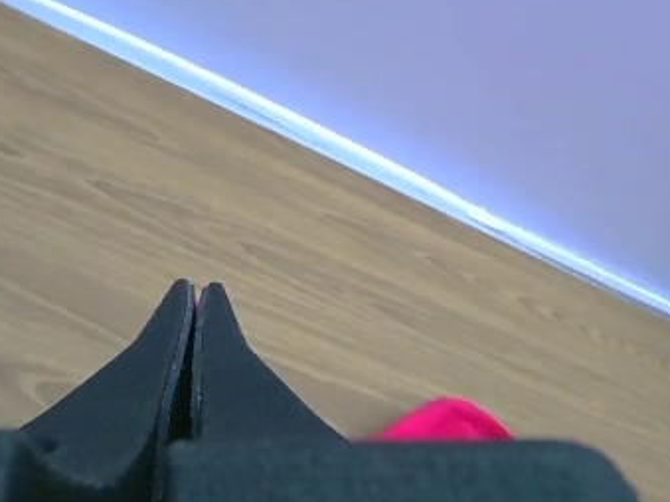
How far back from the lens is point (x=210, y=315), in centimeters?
Roughly 12.3 centimeters
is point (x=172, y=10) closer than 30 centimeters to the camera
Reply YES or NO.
NO
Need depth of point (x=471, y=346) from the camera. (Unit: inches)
Roughly 25.1 inches
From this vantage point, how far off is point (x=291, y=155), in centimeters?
Roughly 66.9 centimeters
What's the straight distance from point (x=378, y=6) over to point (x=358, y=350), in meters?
Roughly 0.275 meters
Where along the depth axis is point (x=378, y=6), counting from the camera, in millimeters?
Roughly 626 millimeters
